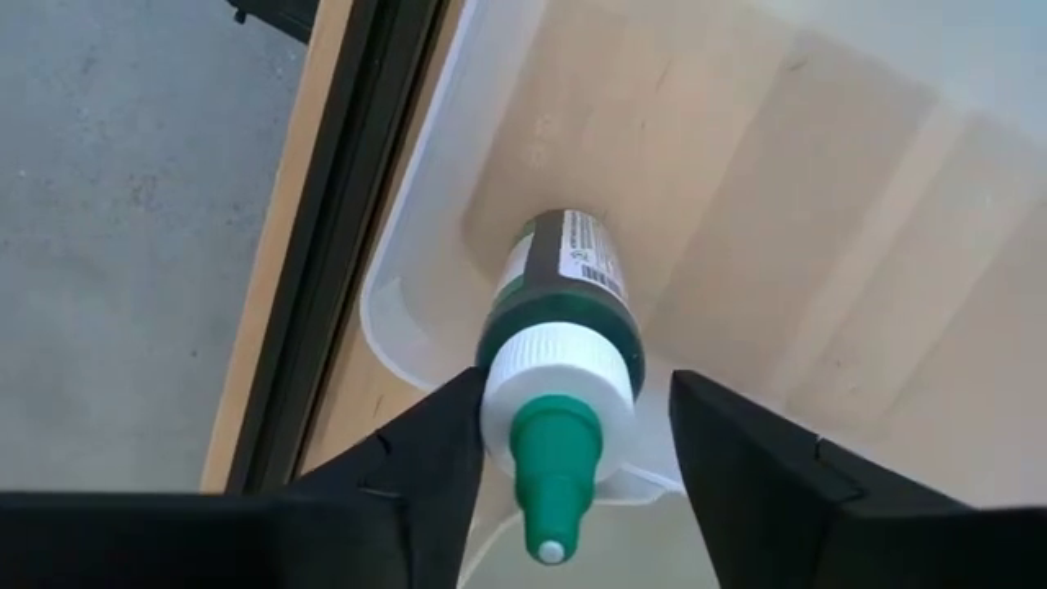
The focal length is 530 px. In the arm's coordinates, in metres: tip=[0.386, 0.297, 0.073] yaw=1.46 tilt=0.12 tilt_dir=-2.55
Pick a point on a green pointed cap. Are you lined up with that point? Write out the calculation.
Green pointed cap: pixel (553, 436)
Spot straight below the gripper: (577, 392)
Error right in the picture ≈ -0.004 m
Error up in the picture ≈ 0.007 m, after correcting for the viewing angle (in raw pixels, the point is below the landing spot)
Picture right, in the arm's axes = (cos(yaw), sin(yaw)) = (cos(1.46), sin(1.46)) = (0.111, 0.994)
Picture up, in the arm's axes = (-sin(yaw), cos(yaw)) = (-0.994, 0.111)
Move = error right · picture right + error up · picture up = -0.004 · (0.111, 0.994) + 0.007 · (-0.994, 0.111) = (-0.007, -0.003) m
New position = tip + move = (0.386, 0.297) + (-0.007, -0.003) = (0.379, 0.294) m
Distance to move = √((-0.007)² + (-0.003)²) = 0.008 m
Lined up (within 0.02 m)? 0.008 < 0.02, so yes
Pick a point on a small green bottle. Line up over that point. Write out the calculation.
Small green bottle: pixel (561, 349)
Spot straight below the gripper: (577, 392)
Error right in the picture ≈ -0.003 m
Error up in the picture ≈ 0.017 m
Picture right, in the arm's axes = (cos(yaw), sin(yaw)) = (cos(1.46), sin(1.46)) = (0.111, 0.994)
Picture up, in the arm's axes = (-sin(yaw), cos(yaw)) = (-0.994, 0.111)
Move = error right · picture right + error up · picture up = -0.003 · (0.111, 0.994) + 0.017 · (-0.994, 0.111) = (-0.017, -0.001) m
New position = tip + move = (0.386, 0.297) + (-0.017, -0.001) = (0.369, 0.296) m
Distance to move = √((-0.017)² + (-0.001)²) = 0.017 m
Lined up before the move (within 0.02 m)? 0.017 < 0.02, so yes
